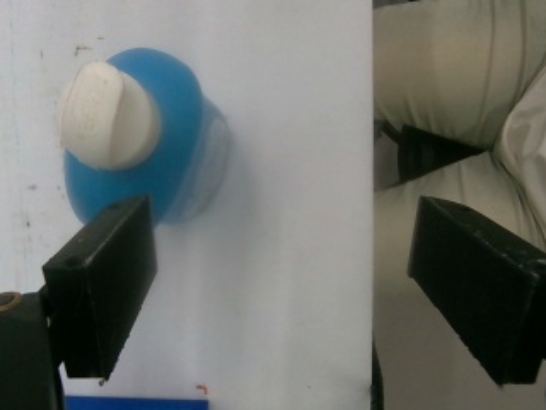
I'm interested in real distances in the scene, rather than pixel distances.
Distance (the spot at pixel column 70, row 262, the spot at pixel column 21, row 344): 0.017 metres
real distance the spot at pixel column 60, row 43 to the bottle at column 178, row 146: 0.234 metres
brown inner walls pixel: no brown inner walls visible
